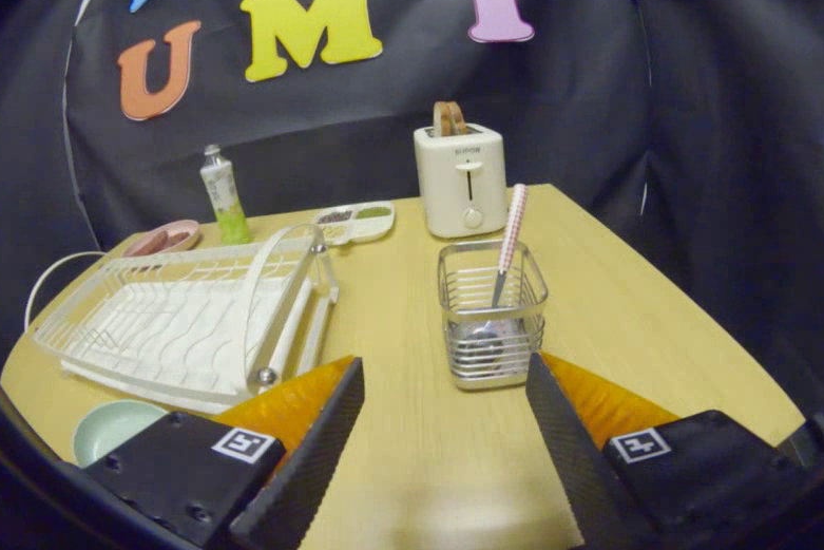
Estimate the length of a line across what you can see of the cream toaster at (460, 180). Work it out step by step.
Actual span: about 12.2 cm
Edge pixels: (419, 184), (504, 176)
Span in pixels = sqrt((504 - 419)^2 + (184 - 176)^2) = 85 px
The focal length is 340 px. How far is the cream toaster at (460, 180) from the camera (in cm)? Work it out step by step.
Depth = focal length * actual span / span in pixels = 340 * 12.2 / 85 = 48.8 cm
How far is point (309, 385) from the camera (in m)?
0.111
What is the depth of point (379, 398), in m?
0.229
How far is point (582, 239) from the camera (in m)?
0.489
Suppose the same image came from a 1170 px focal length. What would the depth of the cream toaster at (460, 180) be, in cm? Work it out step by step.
Depth = focal length * actual span / span in pixels = 1170 * 12.2 / 85 = 167.9 cm
